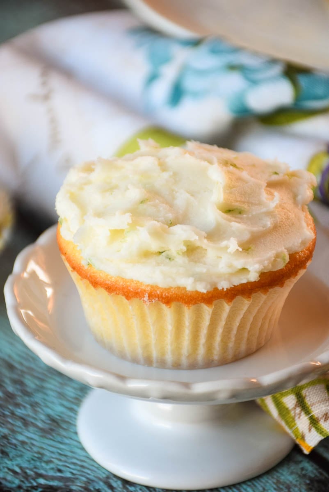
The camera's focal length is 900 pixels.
From the camera, how far is the cupcake at (x=184, y=250)? Round it.
24 centimetres
What distance is the cupcake liner from the camera at? Round it.
25 centimetres
Is pixel (x=0, y=404) nearer to the camera than pixel (x=185, y=287), or the other way round?
Pixel (x=185, y=287)
How far from the cake stand stem at (x=179, y=441) is pixel (x=147, y=280)? Round it.
6 centimetres
